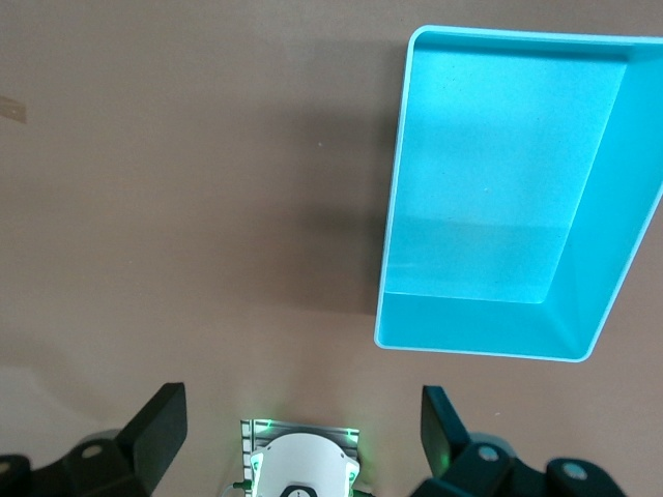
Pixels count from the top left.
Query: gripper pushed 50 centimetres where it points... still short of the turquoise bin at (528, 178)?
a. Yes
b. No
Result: b. No
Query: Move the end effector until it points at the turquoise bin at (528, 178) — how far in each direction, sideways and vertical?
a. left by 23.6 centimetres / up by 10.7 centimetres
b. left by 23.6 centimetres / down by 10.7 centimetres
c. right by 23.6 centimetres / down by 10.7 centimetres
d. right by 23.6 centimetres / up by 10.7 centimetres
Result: d. right by 23.6 centimetres / up by 10.7 centimetres
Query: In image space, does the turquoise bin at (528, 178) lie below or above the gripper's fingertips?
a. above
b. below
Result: a. above
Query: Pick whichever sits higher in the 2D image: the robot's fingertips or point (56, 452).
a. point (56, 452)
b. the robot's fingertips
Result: b. the robot's fingertips
